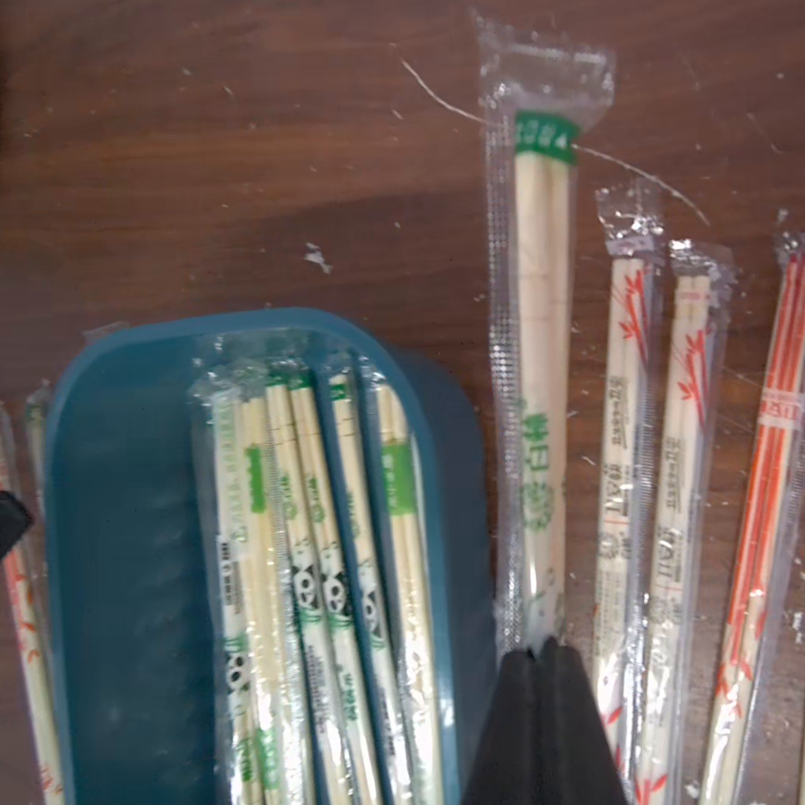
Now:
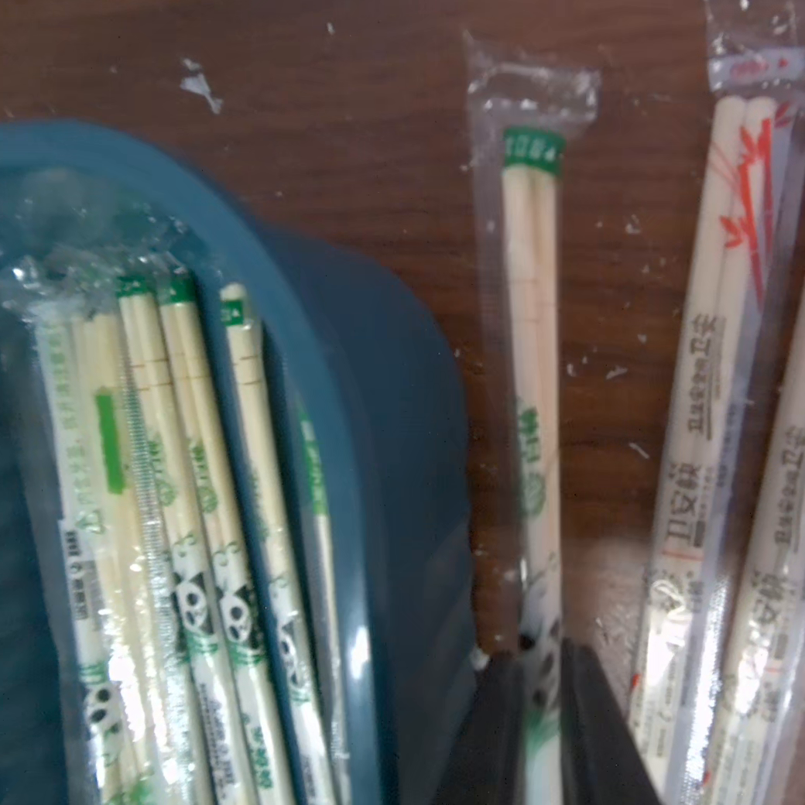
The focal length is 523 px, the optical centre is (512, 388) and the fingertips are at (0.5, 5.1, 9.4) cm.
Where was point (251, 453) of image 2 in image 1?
[347, 480]
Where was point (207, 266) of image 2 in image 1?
[328, 368]
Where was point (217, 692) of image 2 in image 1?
[320, 650]
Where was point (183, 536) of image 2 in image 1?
[300, 540]
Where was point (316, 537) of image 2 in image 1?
[390, 532]
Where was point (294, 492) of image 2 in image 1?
[376, 503]
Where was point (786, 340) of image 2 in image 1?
[663, 388]
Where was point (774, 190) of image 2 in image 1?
[646, 307]
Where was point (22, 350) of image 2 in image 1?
[202, 423]
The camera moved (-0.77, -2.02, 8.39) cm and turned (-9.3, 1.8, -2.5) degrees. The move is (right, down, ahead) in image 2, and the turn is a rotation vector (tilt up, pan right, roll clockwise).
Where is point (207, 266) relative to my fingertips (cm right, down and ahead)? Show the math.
Match in image 1: (328, 368)
Lens distortion: small
Without the rotation = (328, 368) rotated by (9.3, -1.8, 2.5) degrees = (308, 272)
Parallax in x = 308 - 207 = 101 px
Pixels from centre = 308 - 512 = -204 px
Depth = (focal length × move right - pixels from centre × move ahead) / parallax = (523 × (-0.77) - (-204) × 8.39) / 101 = (-402.71 - (-1711.56)) / 101 = 1308.85 / 101 = 13.0 cm
Right of the camera ≈ -7.6 cm
Down from the camera ≈ -2.8 cm
From the fingertips = (right, down, depth) - fingertips = (-7.6, -2.8, 13.0) - (0.5, 5.1, 9.4) = (-8.1, -7.9, 3.6) cm
Is that point where the fingertips would close? no
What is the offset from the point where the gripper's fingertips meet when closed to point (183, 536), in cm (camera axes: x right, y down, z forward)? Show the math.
Match in image 1: (300, 540)
Lens distortion: small
Without the rotation = (300, 540) rotated by (9.3, -1.8, 2.5) degrees = (283, 443)
Parallax in x = 283 - 183 = 100 px
Pixels from centre = 283 - 512 = -229 px
Depth = (focal length × move right - pixels from centre × move ahead) / parallax = (523 × (-0.77) - (-229) × 8.39) / 100 = (-402.71 - (-1921.31)) / 100 = 1518.6 / 100 = 15.2 cm
Right of the camera ≈ -9.6 cm
Down from the camera ≈ 4.0 cm
From the fingertips = (right, down, depth) - fingertips = (-9.6, 4.0, 15.2) - (0.5, 5.1, 9.4) = (-10.1, -1.1, 5.8) cm
Is that point where the fingertips would close? no
